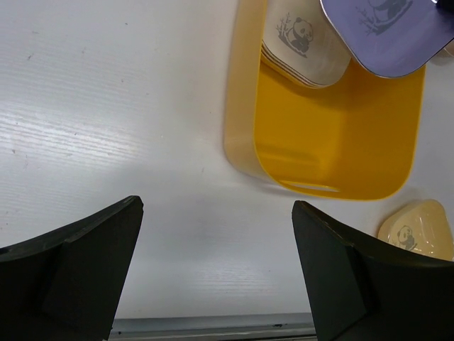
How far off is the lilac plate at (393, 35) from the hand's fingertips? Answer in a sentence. That's about 28.1 cm.
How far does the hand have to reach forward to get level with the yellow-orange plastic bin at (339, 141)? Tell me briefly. 21.5 cm in the pointing direction.
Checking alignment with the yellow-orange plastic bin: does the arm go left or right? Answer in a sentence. For the yellow-orange plastic bin, it's right.
